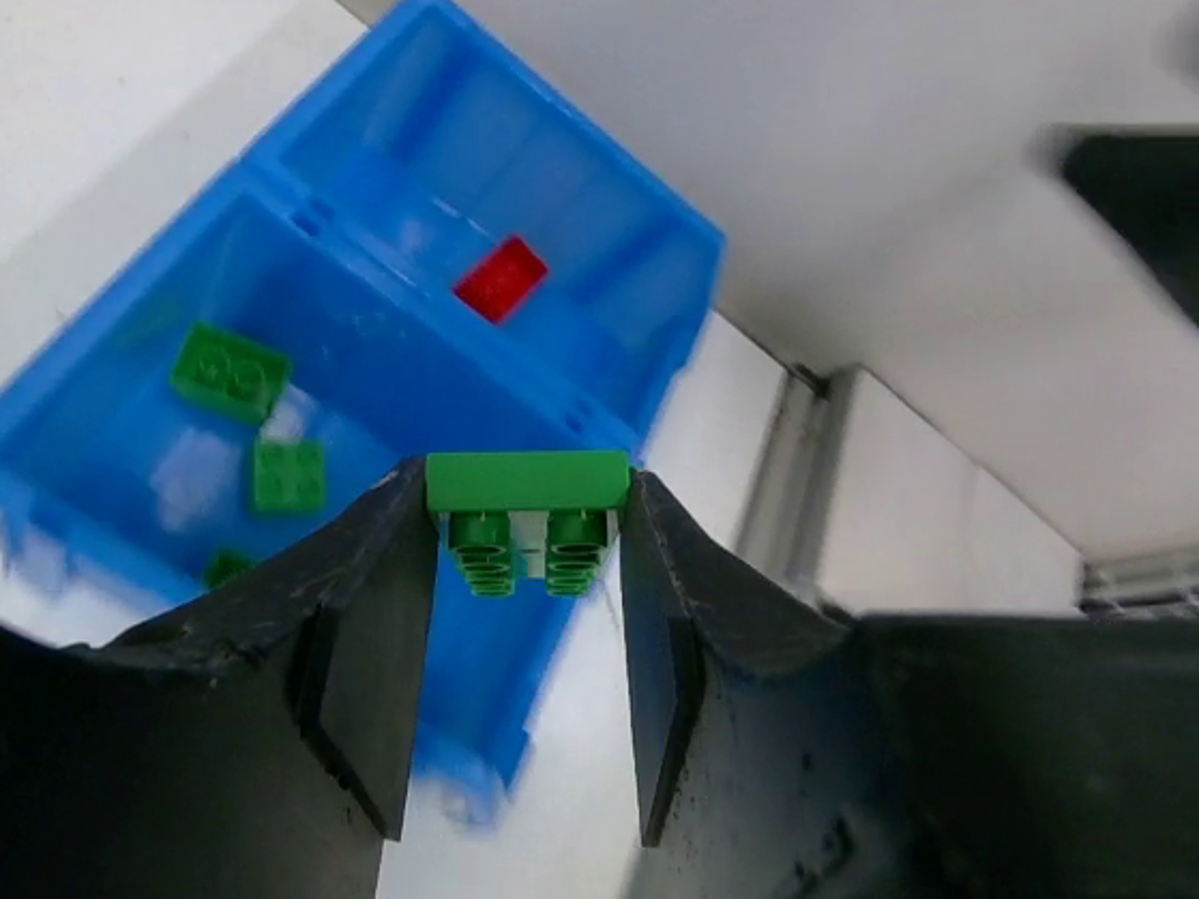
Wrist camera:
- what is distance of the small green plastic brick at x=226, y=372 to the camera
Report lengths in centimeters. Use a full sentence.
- The small green plastic brick at x=226, y=372 has a depth from the camera of 37.7 centimeters.
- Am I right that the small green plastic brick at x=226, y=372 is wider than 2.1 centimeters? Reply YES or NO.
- YES
